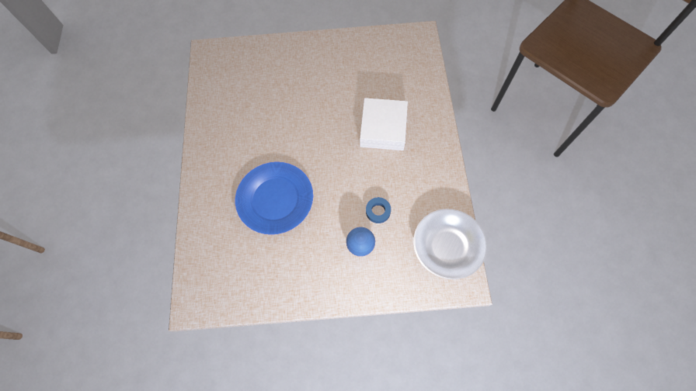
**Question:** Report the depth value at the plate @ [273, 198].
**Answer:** Close to 104.2 cm.

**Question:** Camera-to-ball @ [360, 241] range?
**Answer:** The depth is 93.2 cm.

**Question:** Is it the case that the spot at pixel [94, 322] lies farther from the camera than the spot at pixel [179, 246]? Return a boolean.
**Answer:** True

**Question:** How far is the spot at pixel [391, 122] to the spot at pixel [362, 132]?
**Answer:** My estimate is 7.9 cm.

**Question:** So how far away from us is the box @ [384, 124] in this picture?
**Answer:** The camera is 106.6 cm from the box @ [384, 124].

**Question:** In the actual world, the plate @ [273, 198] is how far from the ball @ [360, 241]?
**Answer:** Estimated: 25.5 cm.

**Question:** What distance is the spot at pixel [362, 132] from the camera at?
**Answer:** That's 106.0 cm.

